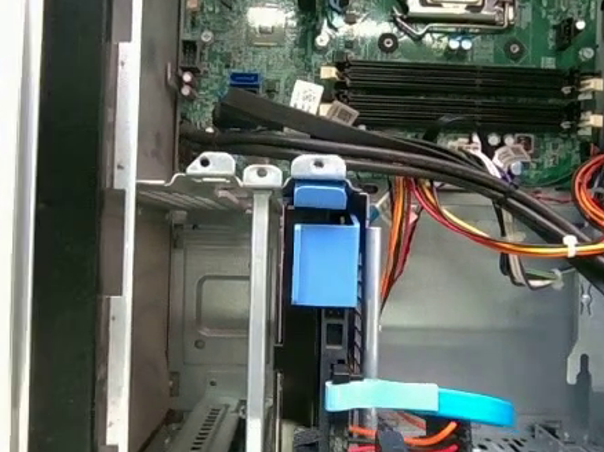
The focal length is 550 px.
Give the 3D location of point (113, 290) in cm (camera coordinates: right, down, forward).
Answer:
(-5.6, 1.9, 16.3)

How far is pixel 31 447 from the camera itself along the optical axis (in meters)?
0.15

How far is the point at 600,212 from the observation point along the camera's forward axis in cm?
27.0

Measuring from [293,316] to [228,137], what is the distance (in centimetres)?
11.6

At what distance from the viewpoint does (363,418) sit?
176 millimetres

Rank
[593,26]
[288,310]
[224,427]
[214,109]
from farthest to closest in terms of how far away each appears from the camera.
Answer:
[593,26] > [214,109] > [224,427] > [288,310]

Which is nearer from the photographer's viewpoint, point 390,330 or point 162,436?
point 162,436

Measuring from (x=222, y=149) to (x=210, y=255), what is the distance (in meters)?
0.08

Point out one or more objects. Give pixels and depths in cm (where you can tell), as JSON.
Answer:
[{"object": "blue data cable", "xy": [421, 400]}, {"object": "drive cage", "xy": [218, 314], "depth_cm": 32.4}, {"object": "disk", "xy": [327, 268], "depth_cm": 17.3}]

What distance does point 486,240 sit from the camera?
0.24 m

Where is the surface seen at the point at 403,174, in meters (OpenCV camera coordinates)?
(0.046, -0.024, 0.250)

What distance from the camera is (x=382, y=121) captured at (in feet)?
1.01

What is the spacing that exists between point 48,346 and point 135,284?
0.312 ft

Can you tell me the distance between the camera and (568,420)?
1.066 ft

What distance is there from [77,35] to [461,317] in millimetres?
259

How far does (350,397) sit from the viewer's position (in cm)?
16.4

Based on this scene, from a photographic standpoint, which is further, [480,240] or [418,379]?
[418,379]

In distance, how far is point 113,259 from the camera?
6.40 inches
